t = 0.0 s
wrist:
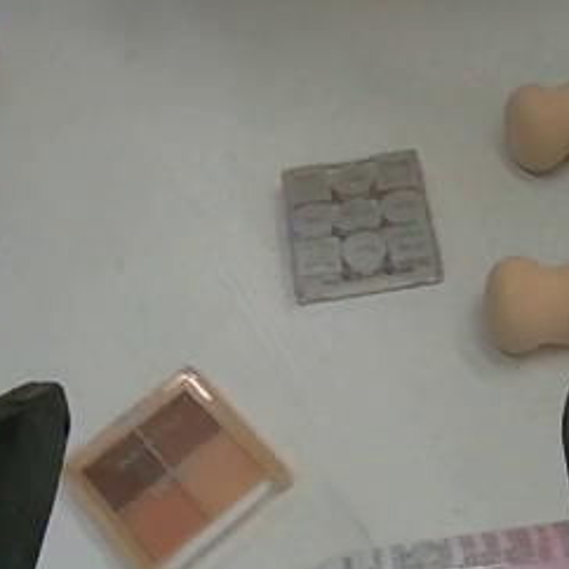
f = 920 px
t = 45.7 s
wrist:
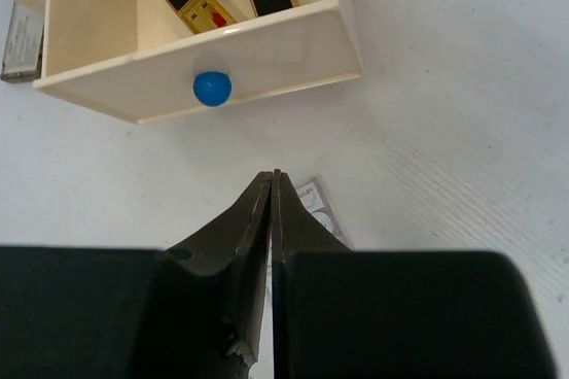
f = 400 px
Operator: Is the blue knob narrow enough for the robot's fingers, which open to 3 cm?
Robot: Yes.
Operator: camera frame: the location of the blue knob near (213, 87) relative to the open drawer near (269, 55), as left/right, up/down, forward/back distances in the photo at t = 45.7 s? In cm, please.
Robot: left 2.8; down 1.3; forward 1.2
